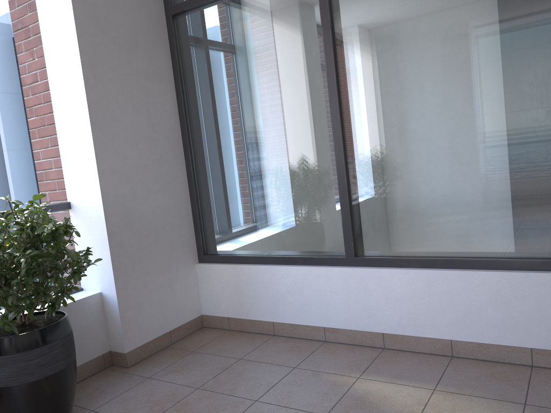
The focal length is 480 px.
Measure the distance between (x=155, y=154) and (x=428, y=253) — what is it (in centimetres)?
194

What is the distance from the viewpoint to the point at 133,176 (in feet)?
10.4

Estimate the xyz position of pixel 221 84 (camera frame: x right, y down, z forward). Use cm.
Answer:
(-38, -86, 335)

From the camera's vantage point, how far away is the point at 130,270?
10.3 ft

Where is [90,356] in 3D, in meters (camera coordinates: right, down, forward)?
(-1.17, 0.95, 3.02)

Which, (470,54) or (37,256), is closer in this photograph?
(37,256)

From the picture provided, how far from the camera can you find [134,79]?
10.6ft

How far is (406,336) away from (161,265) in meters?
1.70

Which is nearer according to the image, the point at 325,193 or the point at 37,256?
the point at 37,256

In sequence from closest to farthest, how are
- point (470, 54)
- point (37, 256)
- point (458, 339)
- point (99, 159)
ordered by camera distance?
point (37, 256), point (470, 54), point (458, 339), point (99, 159)

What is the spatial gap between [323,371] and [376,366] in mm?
304

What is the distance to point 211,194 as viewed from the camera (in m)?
3.55

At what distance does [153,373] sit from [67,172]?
1.40 m

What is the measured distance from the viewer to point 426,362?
2668mm

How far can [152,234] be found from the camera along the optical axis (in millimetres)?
3303

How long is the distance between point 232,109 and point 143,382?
73.2 inches

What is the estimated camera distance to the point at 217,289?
11.7 feet

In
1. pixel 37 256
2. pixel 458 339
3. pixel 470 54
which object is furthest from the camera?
pixel 458 339

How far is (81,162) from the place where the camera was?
3.02 m

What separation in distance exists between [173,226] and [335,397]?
1.71 m

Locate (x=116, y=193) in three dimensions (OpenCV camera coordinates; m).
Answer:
(-1.02, -0.08, 3.06)

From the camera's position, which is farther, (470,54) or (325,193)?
(325,193)

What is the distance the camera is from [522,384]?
2312 mm
